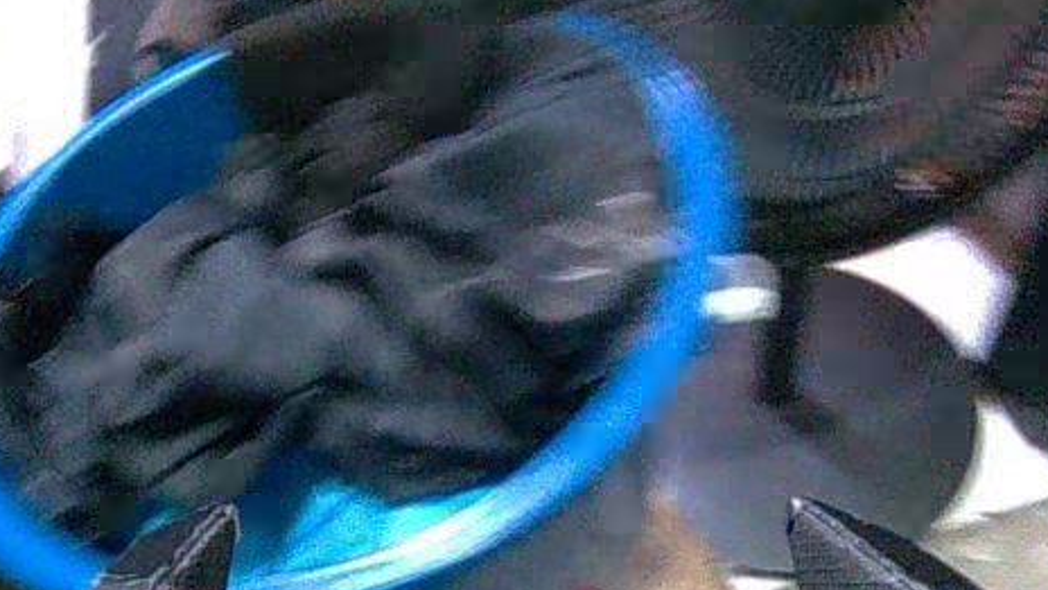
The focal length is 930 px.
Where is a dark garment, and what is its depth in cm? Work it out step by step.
Pixel: (412, 333)
Edges: (10, 467), (658, 184)
Size in the image = sqrt((658 - 10)^2 + (467 - 184)^2) = 707 px
Physical size ≈ 26.2 cm
Depth = focal length * physical size / size in the image = 930 * 26.2 / 707 = 34.5 cm
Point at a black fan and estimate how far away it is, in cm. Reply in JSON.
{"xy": [893, 37], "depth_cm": 46.3}
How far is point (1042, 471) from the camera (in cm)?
77.2
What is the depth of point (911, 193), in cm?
50.0
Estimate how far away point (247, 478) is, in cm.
36.9
